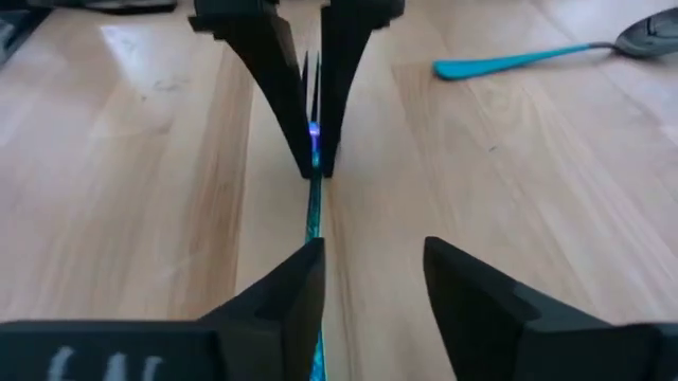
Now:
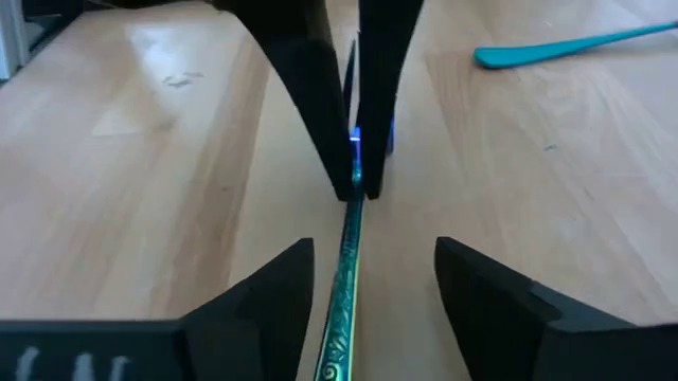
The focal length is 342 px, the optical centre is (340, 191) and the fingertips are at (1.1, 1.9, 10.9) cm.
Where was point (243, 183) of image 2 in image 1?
[240, 182]
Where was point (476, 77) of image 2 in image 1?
[434, 87]
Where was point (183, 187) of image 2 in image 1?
[187, 187]
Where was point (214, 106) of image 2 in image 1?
[206, 110]
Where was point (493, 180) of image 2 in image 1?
[448, 176]
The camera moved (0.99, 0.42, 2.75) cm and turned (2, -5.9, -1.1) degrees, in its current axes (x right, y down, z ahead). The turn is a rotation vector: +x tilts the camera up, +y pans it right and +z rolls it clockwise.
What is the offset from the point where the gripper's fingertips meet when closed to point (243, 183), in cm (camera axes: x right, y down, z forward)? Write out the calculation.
Match in image 1: (240, 182)
Lens distortion: small
Without the rotation = (240, 182) rotated by (-2, 5.9, 1.1) degrees = (277, 192)
Disparity in x = 277 - 243 = 34 px
Pixels from centre = 277 - 340 = -63 px
Depth = (focal length × move right - pixels from centre × move ahead) / disparity = (342 × 0.99 - (-63) × 2.75) / 34 = (338.58 - (-173.25)) / 34 = 511.83 / 34 = 15.1 cm
Right of the camera = (x - centre x) × depth / focal length = (243 - 340) × 15.1 / 342 = -4.3 cm
Down from the camera = (y - centre y) × depth / focal length = (183 - 191) × 15.1 / 342 = -0.4 cm
From the fingertips = (right, down, depth) - fingertips = (-4.3, -0.4, 15.1) - (1.1, 1.9, 10.9) = (-5.4, -2.3, 4.2) cm
Is that point where the fingertips would close? no
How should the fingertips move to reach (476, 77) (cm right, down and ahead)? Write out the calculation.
Match in image 1: (434, 87)
Lens distortion: small
Without the rotation = (434, 87) rotated by (-2, 5.9, 1.1) degrees = (474, 99)
Disparity in y = 99 - 77 = 22 px
Pixels from centre = 99 - 191 = -92 px
Depth = (focal length × move down - pixels from centre × move ahead) / disparity = (342 × 0.42 - (-92) × 2.75) / 22 = (143.64 - (-253)) / 22 = 396.64 / 22 = 18.0 cm
Right of the camera = (x - centre x) × depth / focal length = (476 - 340) × 18.0 / 342 = 7.2 cm
Down from the camera = (y - centre y) × depth / focal length = (77 - 191) × 18.0 / 342 = -6.0 cm
From the fingertips = (right, down, depth) - fingertips = (7.2, -6.0, 18.0) - (1.1, 1.9, 10.9) = (6.1, -7.9, 7.1) cm
Is that point where the fingertips would close? no
